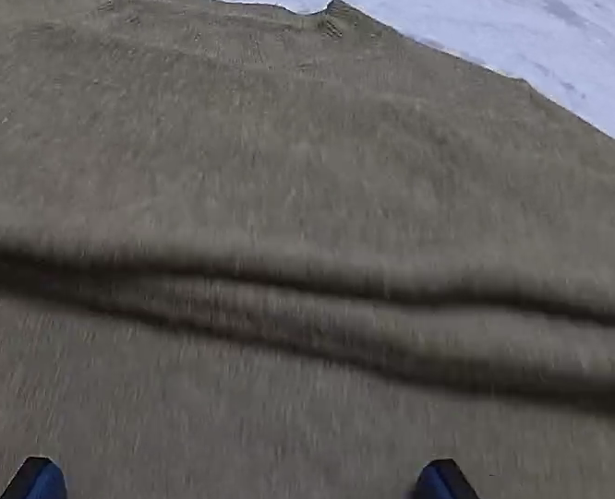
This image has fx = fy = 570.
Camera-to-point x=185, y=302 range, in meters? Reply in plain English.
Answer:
Depth: 0.127 meters.
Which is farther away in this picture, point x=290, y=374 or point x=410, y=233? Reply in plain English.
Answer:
It's point x=410, y=233.
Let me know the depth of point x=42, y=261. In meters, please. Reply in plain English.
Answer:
Close to 0.129 meters.
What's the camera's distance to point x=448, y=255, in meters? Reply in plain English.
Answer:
Close to 0.144 meters.
